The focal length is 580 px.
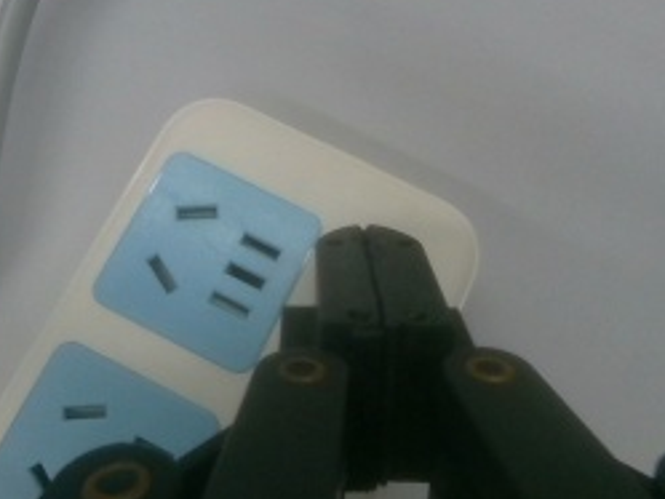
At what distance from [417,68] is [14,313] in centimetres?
12.1

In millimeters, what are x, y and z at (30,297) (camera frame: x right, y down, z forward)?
(-73, 12, 138)

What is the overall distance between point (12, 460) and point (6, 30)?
101 mm

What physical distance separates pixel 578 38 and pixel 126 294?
0.457 ft

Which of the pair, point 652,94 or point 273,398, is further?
point 652,94

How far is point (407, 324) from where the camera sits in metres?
0.078

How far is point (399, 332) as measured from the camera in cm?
7.8

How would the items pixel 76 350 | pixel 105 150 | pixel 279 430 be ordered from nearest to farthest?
pixel 279 430
pixel 76 350
pixel 105 150

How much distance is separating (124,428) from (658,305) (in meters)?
0.130

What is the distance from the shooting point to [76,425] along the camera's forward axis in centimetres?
10.5

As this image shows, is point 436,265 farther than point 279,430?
Yes

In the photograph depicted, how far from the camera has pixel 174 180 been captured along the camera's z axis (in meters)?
0.117

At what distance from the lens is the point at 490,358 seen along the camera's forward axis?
75mm

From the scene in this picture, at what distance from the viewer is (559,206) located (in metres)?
0.154

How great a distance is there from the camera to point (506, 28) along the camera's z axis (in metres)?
0.163

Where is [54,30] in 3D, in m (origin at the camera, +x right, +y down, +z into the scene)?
(-0.075, -0.059, 0.152)

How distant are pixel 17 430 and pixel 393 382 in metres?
0.072

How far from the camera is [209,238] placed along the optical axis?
4.51 inches

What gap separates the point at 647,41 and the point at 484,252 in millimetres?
80

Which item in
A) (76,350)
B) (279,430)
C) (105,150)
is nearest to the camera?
(279,430)

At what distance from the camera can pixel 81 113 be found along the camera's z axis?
14.8cm

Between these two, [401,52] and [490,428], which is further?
[401,52]

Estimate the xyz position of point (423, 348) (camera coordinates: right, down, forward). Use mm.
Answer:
(12, 13, 79)
